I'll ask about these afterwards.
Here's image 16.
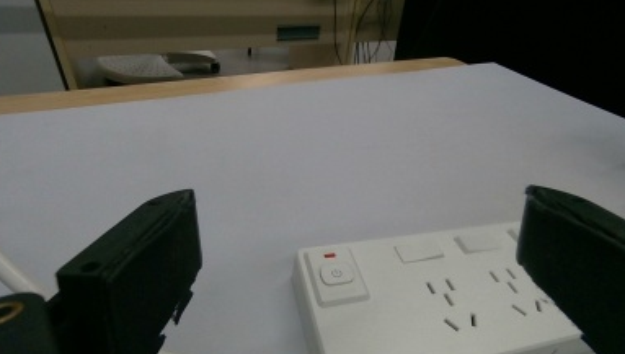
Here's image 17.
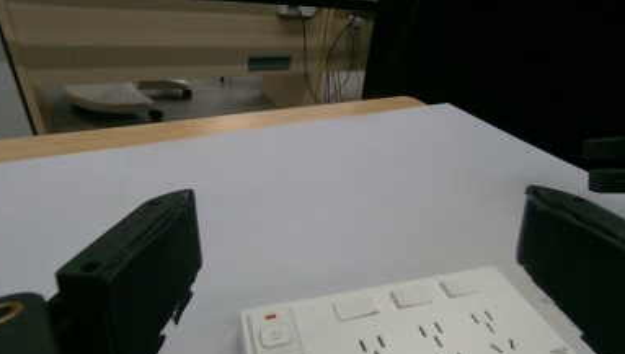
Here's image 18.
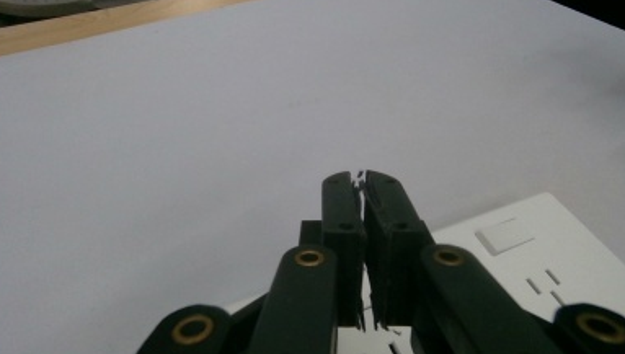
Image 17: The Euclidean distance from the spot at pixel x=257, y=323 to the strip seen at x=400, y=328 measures 94 millimetres.
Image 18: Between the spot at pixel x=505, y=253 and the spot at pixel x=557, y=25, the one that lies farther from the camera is the spot at pixel x=557, y=25.
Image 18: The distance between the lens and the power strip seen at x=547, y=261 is 167 millimetres.
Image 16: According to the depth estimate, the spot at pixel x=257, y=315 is 204 millimetres from the camera.
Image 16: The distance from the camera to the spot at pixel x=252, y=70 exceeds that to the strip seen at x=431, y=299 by 1901 millimetres.
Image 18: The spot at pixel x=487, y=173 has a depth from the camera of 241 millimetres.
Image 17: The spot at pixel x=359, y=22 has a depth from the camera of 1654 millimetres.
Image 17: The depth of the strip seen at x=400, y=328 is 230 millimetres.
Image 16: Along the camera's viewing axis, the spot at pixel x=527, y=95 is 546 millimetres out.
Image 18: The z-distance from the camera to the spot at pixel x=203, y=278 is 178 millimetres.
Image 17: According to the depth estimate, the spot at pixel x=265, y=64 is 1574 millimetres from the camera.
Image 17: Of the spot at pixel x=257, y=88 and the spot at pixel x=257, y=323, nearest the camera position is the spot at pixel x=257, y=323.
